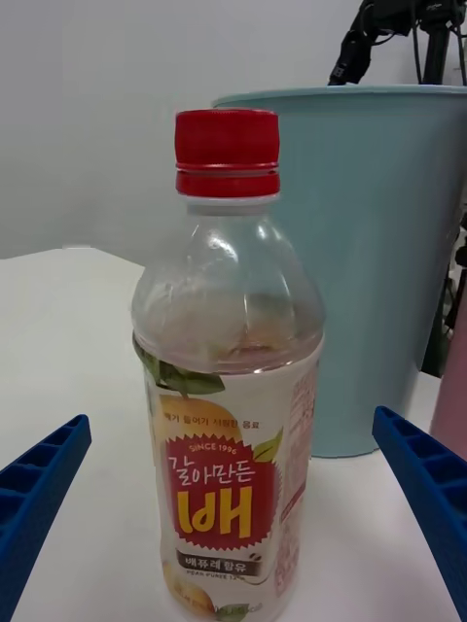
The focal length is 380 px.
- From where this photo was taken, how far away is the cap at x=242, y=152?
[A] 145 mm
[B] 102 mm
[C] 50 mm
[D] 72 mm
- B
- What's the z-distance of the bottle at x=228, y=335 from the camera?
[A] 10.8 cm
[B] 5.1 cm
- A
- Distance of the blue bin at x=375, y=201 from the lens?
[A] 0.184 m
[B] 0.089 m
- A
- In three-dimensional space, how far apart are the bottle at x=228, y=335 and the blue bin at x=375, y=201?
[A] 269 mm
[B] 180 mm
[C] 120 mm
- C
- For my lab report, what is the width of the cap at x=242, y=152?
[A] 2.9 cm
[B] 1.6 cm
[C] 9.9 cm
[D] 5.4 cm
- A
